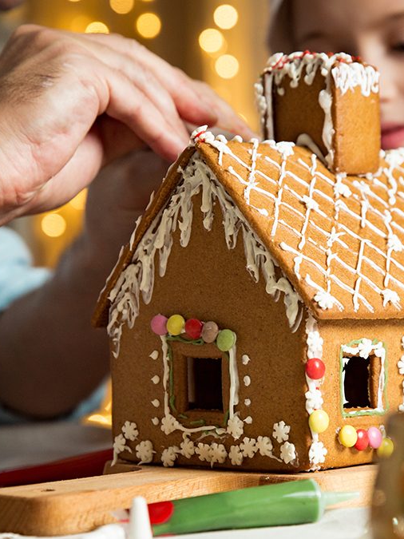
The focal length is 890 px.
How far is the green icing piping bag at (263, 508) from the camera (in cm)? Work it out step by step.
Edges: (150, 518), (355, 496)
Physical size: about 14.1 cm
Size in pixels = sqrt((355 - 150)^2 + (518 - 496)^2) = 206 px
Depth = focal length * physical size / size in pixels = 890 * 14.1 / 206 = 60.9 cm
